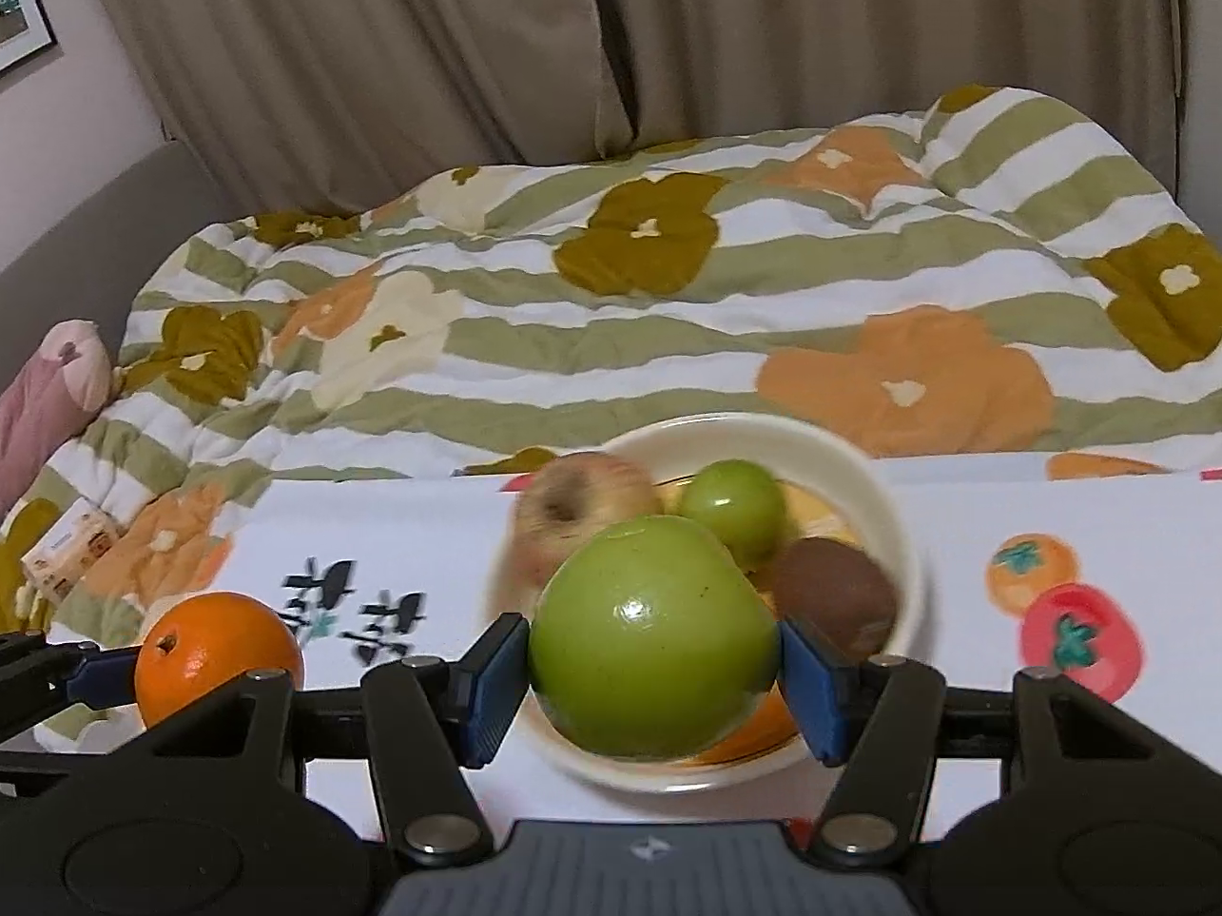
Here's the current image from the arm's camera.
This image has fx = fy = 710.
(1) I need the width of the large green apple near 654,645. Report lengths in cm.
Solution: 4.6
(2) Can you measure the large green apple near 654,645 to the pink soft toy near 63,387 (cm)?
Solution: 121.2
